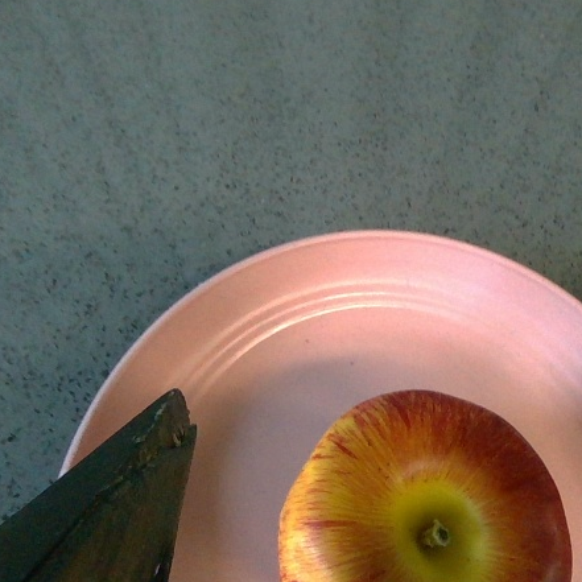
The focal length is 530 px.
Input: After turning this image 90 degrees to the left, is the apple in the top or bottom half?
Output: top
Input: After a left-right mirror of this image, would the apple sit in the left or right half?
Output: left
